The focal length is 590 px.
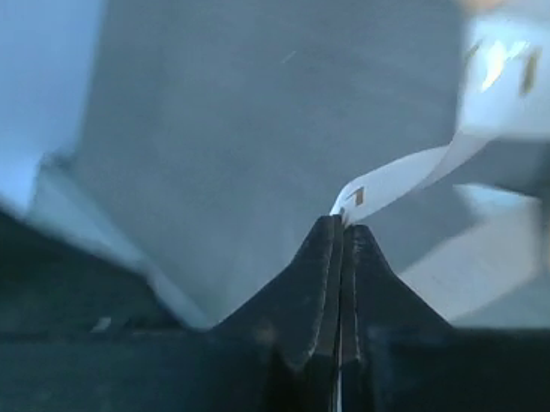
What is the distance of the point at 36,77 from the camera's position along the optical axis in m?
0.65

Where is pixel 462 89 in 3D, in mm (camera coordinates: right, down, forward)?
(97, -61, 293)

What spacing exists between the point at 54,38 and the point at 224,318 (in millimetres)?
622

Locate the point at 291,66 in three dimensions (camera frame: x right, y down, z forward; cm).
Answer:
(1.1, -9.3, 38.9)

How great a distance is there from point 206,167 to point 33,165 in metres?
0.31

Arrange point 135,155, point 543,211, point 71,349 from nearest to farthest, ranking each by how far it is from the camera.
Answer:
point 71,349 < point 543,211 < point 135,155

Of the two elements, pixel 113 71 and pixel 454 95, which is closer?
pixel 454 95

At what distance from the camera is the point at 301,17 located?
37.8 cm

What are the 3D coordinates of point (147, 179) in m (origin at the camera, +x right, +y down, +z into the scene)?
(-0.111, -0.025, 0.538)

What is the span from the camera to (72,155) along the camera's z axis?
0.66 metres

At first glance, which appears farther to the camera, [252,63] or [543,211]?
[252,63]

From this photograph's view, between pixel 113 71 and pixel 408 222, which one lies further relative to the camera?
pixel 113 71

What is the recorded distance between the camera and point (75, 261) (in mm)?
211

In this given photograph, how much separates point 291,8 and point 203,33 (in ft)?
0.34

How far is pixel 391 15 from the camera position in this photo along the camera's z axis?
12.71 inches

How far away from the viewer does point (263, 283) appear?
1.402 feet

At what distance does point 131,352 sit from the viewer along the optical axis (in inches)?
1.39

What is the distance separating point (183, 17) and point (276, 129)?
0.486 feet

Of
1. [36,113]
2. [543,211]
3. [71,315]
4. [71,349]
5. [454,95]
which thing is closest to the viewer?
[71,349]

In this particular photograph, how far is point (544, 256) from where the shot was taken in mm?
259

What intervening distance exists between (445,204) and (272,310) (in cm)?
23.0

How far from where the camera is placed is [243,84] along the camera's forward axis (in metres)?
0.43

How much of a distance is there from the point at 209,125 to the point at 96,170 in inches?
7.83
